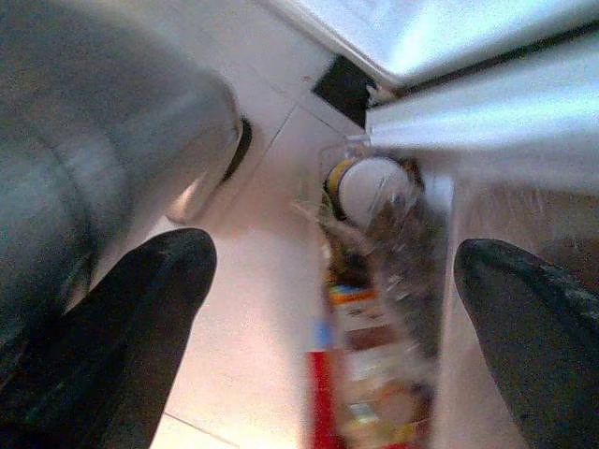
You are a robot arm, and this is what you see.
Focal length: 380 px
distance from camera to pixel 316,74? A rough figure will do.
about 608 mm
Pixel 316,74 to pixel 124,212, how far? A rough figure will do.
about 566 mm
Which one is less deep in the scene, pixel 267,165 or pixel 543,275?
pixel 543,275
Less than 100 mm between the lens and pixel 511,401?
yes
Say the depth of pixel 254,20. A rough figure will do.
about 575 mm
